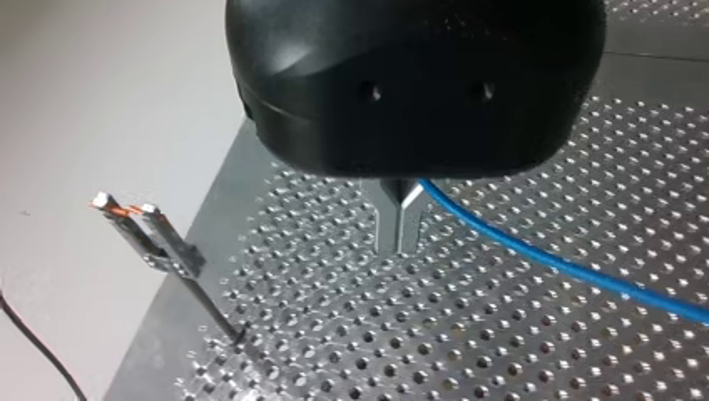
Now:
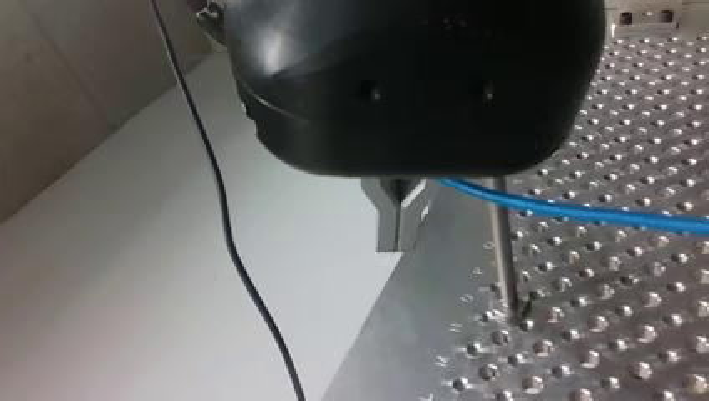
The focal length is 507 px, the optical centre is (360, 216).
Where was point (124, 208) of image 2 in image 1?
out of view
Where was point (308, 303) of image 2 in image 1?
hidden
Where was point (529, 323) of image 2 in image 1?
[240, 347]
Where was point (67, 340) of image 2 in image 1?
out of view
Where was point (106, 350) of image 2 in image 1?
out of view
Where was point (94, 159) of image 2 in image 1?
out of view
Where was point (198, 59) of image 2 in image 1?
out of view
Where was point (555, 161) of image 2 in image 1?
[282, 200]
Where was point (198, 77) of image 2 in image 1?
out of view
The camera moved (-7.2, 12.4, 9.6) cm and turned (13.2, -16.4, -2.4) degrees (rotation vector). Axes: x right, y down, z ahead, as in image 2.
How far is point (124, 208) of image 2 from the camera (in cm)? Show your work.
In image 1: out of view, so can't triangulate
Depth by eye ≈ 188.0 cm
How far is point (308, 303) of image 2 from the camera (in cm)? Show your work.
In image 1: hidden, so can't triangulate
Depth by eye ≈ 132.1 cm
